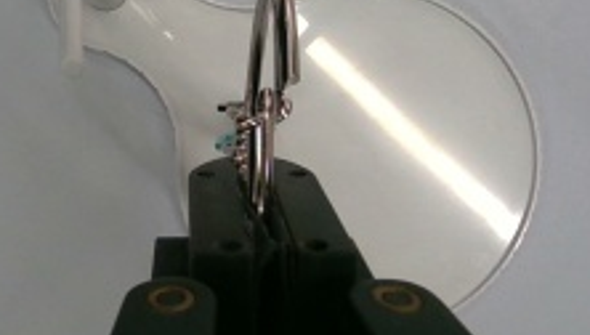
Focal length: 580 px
1. depth from camera for the surface at (463, 27)
(Unit: cm) No need to be exact.
29
2. What's the camera depth reading for the surface at (336, 323) (cm)? No need to be exact.
8
3. Estimate how far from the lens the surface at (562, 222) is. (Unit: cm) No need to be exact.
30
